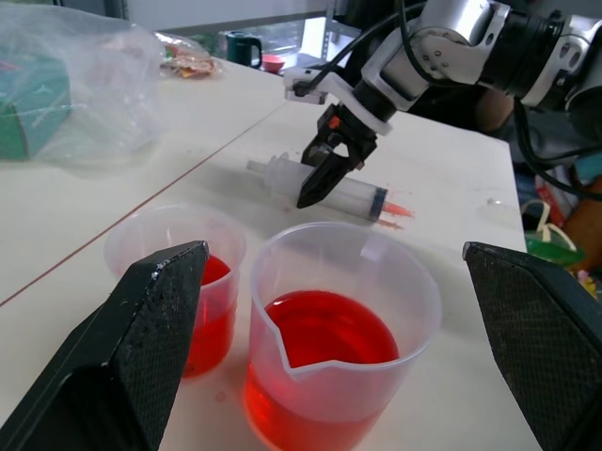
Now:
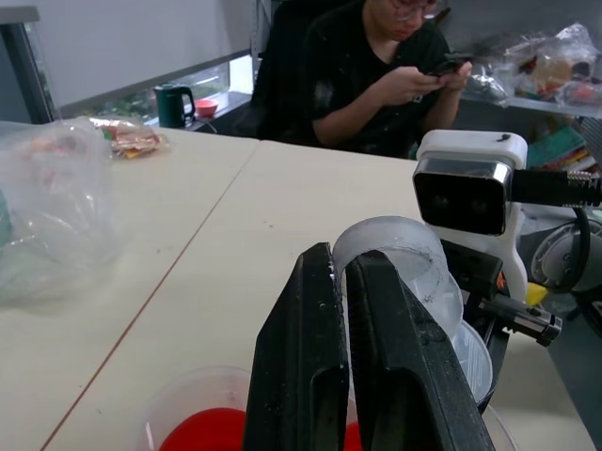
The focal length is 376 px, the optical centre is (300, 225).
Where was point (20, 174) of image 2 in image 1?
[84, 61]
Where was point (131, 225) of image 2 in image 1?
[171, 127]
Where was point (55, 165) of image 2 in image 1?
[115, 59]
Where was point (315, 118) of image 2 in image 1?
hidden
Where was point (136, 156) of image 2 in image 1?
[191, 76]
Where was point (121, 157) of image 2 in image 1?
[177, 75]
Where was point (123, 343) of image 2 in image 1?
[140, 211]
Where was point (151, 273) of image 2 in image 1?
[179, 166]
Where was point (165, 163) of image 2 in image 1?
[215, 88]
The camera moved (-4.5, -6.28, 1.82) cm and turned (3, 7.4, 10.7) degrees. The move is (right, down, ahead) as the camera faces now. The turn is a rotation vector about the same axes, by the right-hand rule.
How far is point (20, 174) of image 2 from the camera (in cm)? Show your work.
Match in image 1: (84, 61)
Lens distortion: small
Corrected for the turn = (84, 61) rotated by (-3, -7.4, -10.7) degrees = (-9, 120)
Disparity in y = 120 - 174 = -54 px
Pixels from centre = 120 - 225 = -105 px
Depth = (focal length · move down - pixels from centre · move ahead) / disparity = (376 · (-6.28) - (-105) · 1.82) / (-54) = (-2361.28 - (-191.1)) / (-54) = -2170.18 / (-54) = 40.2 cm
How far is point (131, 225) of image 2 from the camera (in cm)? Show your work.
Match in image 1: (171, 127)
Lens distortion: small
Corrected for the turn = (171, 127) rotated by (-3, -7.4, -10.7) degrees = (101, 174)
Disparity in y = 174 - 225 = -51 px
Pixels from centre = 174 - 225 = -51 px
Depth = (focal length · move down - pixels from centre · move ahead) / disparity = (376 · (-6.28) - (-51) · 1.82) / (-51) = (-2361.28 - (-92.82)) / (-51) = -2268.46 / (-51) = 44.5 cm
